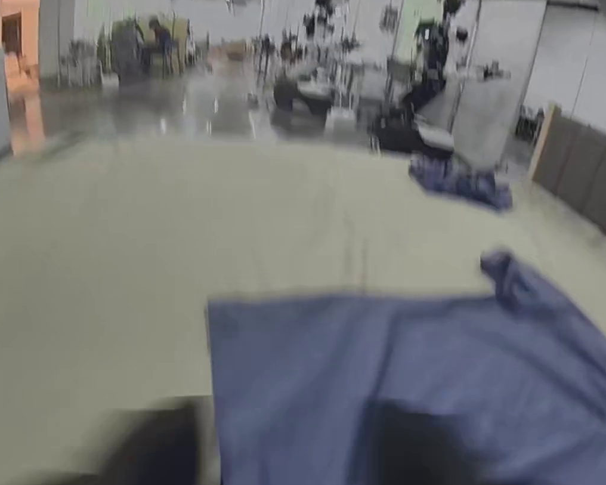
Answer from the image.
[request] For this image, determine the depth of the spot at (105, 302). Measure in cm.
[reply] The spot at (105, 302) appears at a camera distance of 36 cm.
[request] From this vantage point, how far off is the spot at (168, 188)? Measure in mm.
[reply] The spot at (168, 188) appears at a camera distance of 649 mm.
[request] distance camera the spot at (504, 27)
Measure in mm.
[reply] Relative to the camera, the spot at (504, 27) sits at a depth of 2455 mm.
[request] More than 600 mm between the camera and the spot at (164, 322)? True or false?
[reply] false
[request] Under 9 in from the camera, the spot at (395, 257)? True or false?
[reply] false
